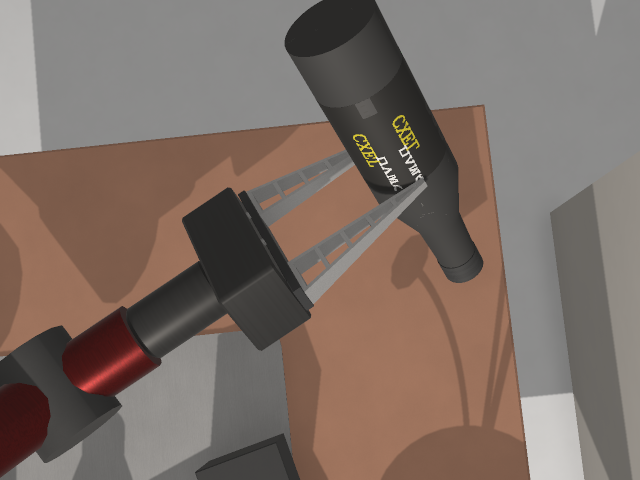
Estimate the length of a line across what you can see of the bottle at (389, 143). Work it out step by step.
Actual size ≈ 5.8 cm
Endpoints: (355, 164), (433, 118)
Size in pixels = √((433 − 355)² + (164 − 118)²) = 91 px
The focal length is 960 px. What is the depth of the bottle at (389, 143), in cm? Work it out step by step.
Depth = focal length × actual size ÷ size in pixels = 960 × 5.8 ÷ 91 = 61.2 cm
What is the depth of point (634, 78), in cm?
161.8
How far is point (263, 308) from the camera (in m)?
0.602
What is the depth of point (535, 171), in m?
1.606
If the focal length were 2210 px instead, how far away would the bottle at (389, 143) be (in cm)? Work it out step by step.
Depth = focal length × actual size ÷ size in pixels = 2210 × 5.8 ÷ 91 = 140.9 cm
